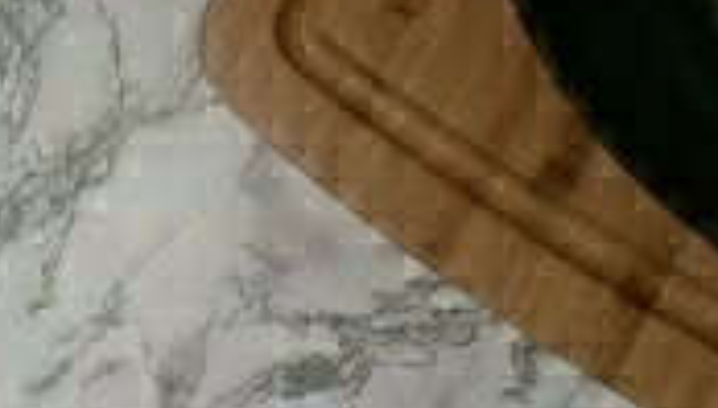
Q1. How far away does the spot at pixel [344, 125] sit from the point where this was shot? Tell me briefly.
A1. Looks like 25.0 centimeters.

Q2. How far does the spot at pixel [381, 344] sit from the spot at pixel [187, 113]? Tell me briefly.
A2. Roughly 6.8 centimeters.

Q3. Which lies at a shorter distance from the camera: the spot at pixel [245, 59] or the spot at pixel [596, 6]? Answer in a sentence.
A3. The spot at pixel [596, 6] is nearer.

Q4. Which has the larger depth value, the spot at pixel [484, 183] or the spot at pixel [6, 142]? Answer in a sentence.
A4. The spot at pixel [6, 142] is deeper.

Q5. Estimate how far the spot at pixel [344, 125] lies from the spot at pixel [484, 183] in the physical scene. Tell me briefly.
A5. About 3.0 centimeters, straight-line.

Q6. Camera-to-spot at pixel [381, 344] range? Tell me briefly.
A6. 26.1 centimeters from the camera.

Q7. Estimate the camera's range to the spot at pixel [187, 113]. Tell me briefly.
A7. Around 28.2 centimeters.

